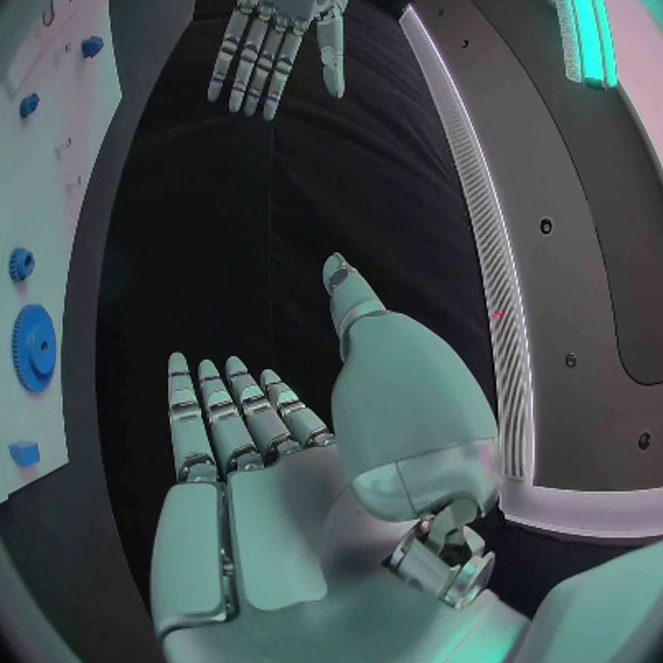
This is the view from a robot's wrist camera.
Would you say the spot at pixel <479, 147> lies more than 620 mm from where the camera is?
yes
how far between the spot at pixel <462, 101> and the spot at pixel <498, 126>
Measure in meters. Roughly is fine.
0.40 m
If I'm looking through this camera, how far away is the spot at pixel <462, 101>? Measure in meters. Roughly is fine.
1.18 m
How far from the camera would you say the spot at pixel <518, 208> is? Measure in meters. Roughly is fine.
0.96 m
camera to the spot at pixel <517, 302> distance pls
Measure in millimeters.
986 mm
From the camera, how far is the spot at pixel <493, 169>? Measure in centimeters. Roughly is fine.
106 cm
